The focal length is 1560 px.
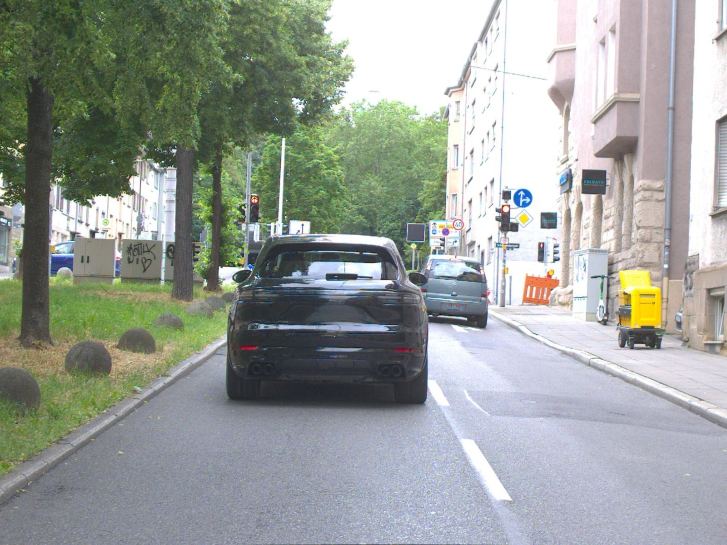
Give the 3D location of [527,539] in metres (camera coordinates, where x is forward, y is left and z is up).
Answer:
(8.36, -0.88, -1.43)

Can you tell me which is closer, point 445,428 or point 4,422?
point 4,422

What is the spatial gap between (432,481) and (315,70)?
2311 cm

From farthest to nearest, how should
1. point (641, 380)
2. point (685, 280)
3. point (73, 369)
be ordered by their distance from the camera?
point (685, 280) > point (641, 380) > point (73, 369)

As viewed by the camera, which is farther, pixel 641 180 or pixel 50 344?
pixel 641 180

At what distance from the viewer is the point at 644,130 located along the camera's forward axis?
35442 millimetres

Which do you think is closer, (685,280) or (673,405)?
(673,405)

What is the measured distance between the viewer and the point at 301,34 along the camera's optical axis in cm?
3613

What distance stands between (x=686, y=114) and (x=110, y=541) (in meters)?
28.4

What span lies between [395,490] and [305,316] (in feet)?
15.6

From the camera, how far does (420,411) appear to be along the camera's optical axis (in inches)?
593

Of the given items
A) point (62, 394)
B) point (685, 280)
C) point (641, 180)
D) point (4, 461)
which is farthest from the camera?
point (641, 180)

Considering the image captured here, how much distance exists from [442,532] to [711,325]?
2083 cm

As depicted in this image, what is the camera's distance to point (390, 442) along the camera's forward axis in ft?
40.4

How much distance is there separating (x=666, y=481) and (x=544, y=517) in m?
2.32

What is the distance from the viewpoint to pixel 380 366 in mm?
14302

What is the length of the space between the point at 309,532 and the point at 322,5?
92.2ft

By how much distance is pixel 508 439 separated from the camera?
13115 mm

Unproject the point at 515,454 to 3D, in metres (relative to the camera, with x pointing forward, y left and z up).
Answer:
(11.93, -1.16, -1.39)

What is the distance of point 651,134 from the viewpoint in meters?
35.5

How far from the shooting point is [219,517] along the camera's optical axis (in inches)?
342

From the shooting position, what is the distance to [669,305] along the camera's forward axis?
1128 inches

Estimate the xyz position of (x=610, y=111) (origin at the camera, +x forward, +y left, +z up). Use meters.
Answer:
(38.65, -6.15, 3.98)
